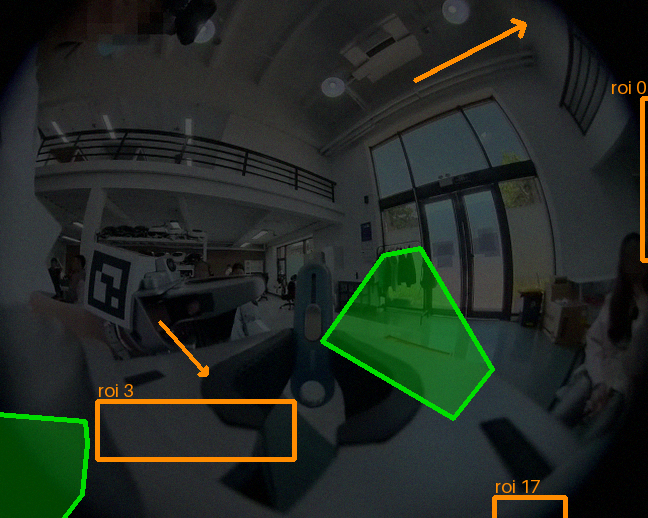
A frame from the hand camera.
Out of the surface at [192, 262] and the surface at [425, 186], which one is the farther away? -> surface at [425, 186]
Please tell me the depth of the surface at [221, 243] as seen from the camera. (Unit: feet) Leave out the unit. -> 19
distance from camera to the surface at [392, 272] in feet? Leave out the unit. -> 9
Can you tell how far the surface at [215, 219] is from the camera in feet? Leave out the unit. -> 12
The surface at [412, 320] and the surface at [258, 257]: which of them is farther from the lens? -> surface at [258, 257]
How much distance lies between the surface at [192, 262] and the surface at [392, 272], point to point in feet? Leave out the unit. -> 12
